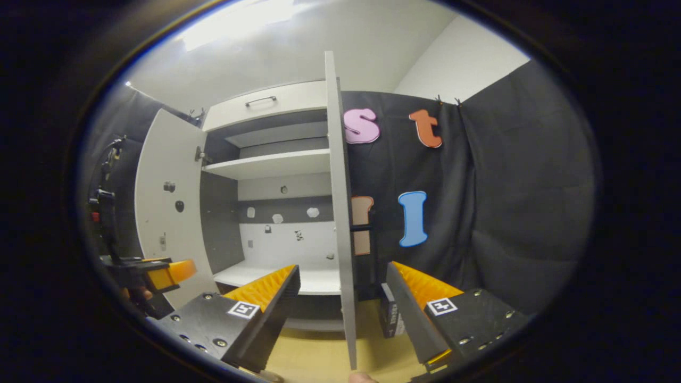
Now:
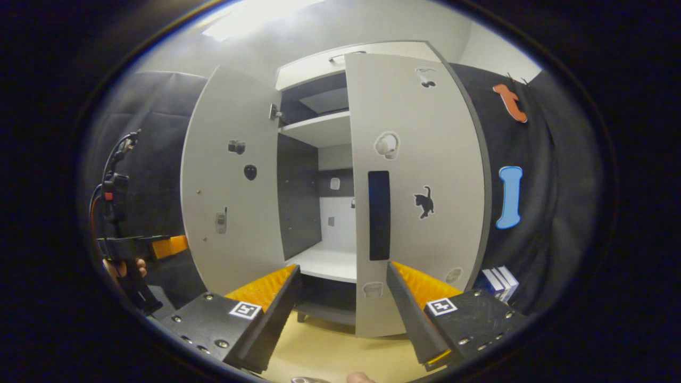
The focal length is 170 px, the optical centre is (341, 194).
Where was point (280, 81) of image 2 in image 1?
[207, 122]
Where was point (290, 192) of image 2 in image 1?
[212, 220]
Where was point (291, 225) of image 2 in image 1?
[215, 247]
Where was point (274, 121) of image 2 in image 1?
[198, 161]
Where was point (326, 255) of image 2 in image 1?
[250, 271]
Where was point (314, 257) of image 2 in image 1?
[236, 274]
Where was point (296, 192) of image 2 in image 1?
[217, 220]
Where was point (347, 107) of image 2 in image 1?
[263, 143]
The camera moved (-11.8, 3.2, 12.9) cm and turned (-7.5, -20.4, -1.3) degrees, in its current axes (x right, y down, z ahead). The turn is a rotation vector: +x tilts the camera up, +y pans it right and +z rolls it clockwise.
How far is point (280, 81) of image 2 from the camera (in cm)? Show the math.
In image 1: (207, 122)
Lens distortion: too large to triangulate
Depth ≈ 41.0 cm
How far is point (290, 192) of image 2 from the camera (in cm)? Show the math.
In image 1: (212, 220)
Lens distortion: too large to triangulate
Depth ≈ 50.5 cm
